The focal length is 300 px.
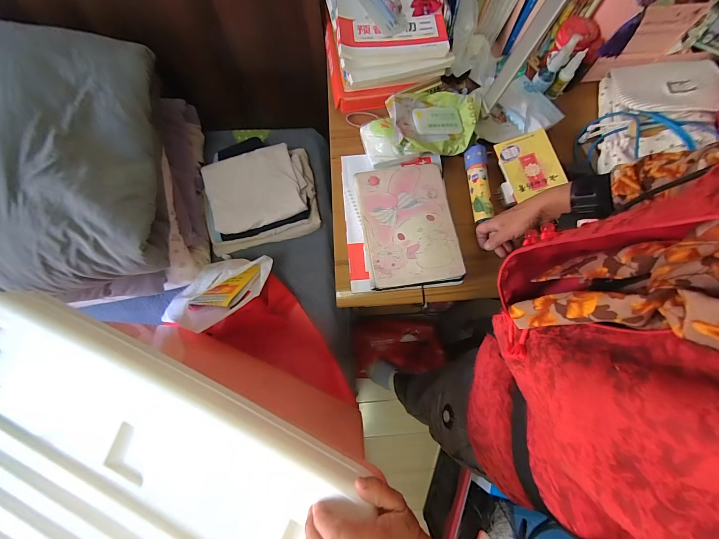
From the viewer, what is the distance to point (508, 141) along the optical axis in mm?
621

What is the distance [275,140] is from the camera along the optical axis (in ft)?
2.987

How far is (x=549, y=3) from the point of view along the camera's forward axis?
46.3 centimetres

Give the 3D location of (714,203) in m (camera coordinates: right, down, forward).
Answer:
(0.175, -0.033, 0.150)

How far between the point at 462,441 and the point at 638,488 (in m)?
0.344

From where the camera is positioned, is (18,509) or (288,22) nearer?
(18,509)

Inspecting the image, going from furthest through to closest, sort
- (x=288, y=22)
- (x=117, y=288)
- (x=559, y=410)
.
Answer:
(x=288, y=22), (x=117, y=288), (x=559, y=410)

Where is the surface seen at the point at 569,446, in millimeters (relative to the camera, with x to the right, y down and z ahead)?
(135, 114, 196)

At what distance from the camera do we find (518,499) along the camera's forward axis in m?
0.358

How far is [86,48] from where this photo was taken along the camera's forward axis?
1.884 feet

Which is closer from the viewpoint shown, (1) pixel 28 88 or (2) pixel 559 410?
(2) pixel 559 410

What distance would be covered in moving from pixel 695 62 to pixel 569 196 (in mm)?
558

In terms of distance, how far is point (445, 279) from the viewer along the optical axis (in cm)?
55.8

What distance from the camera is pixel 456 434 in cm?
48.2

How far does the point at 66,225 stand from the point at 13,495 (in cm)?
38.3

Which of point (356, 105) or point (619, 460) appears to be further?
point (356, 105)

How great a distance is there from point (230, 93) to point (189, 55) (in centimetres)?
15.8

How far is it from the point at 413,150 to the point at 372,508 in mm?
585

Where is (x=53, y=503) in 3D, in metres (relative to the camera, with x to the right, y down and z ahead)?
(-0.361, 0.276, 0.359)

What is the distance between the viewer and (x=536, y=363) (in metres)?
0.238

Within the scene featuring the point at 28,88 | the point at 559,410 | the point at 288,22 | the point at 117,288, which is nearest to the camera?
the point at 559,410

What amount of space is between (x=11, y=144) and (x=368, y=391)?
3.969 feet

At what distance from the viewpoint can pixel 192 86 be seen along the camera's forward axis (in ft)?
2.928
